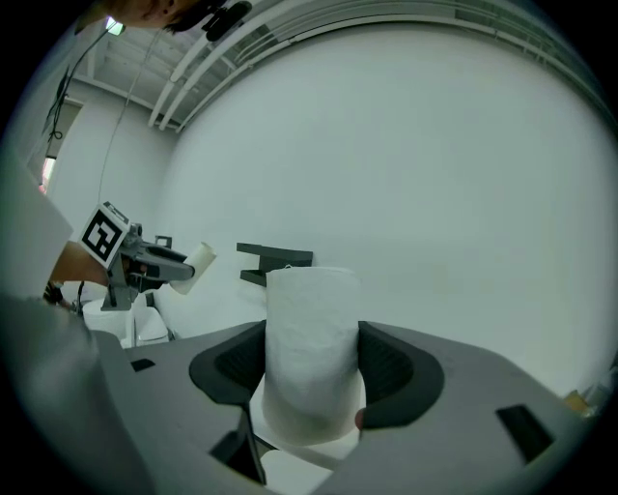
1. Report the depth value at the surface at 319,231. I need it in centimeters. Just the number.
34.5
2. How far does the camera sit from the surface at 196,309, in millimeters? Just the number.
593
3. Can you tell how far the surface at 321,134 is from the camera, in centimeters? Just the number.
36.6
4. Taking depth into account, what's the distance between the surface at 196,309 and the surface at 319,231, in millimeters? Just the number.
738
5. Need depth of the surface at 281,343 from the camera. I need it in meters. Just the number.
0.073
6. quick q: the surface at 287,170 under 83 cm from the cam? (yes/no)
Yes
